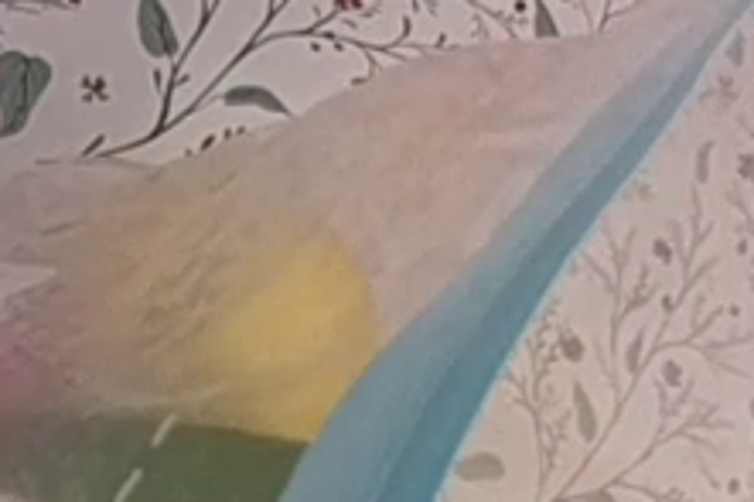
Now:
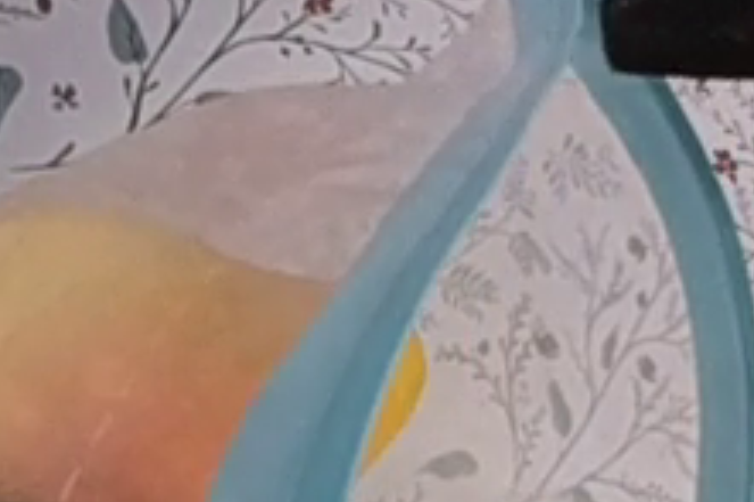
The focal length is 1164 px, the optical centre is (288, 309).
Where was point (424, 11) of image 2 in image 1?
[454, 9]
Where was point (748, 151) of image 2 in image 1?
out of view
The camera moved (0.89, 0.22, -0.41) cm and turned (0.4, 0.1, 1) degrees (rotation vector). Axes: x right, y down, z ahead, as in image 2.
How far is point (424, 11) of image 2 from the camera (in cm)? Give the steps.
Same point in image 1: (454, 9)
Lens distortion: too large to triangulate
Estimated depth ≈ 48.4 cm
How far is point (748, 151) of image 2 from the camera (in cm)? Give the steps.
Same point in image 1: out of view, so can't triangulate
Estimated depth ≈ 56.9 cm
